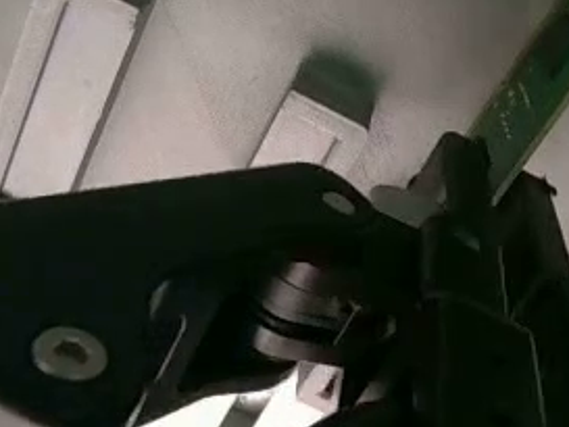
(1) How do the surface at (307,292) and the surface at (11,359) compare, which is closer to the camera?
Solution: surface at (11,359)
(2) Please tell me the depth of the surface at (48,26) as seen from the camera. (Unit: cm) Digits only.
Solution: 16.1
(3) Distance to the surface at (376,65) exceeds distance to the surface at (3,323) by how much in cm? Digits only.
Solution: 8.9
